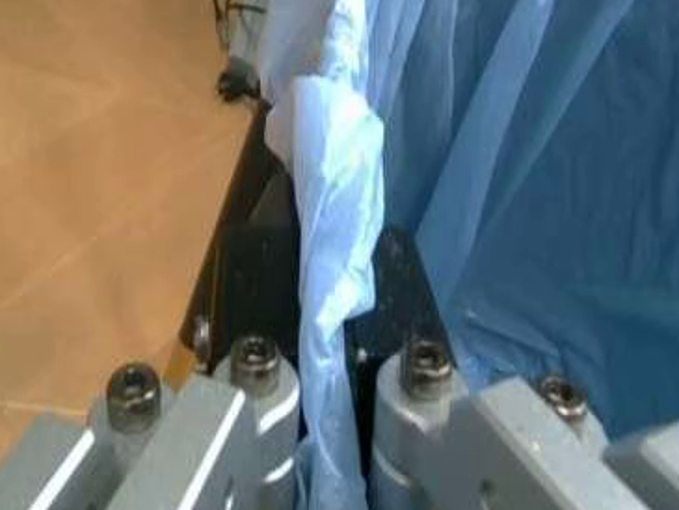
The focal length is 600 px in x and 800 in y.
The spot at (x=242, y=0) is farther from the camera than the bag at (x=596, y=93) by 82 cm.
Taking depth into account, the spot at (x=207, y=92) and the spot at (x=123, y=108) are 14 cm apart.
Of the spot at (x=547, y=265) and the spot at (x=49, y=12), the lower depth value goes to the spot at (x=547, y=265).
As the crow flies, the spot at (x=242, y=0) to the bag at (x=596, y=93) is 91 cm.
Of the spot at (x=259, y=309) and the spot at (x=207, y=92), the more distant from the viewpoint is the spot at (x=207, y=92).
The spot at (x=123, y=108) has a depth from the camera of 84 cm.
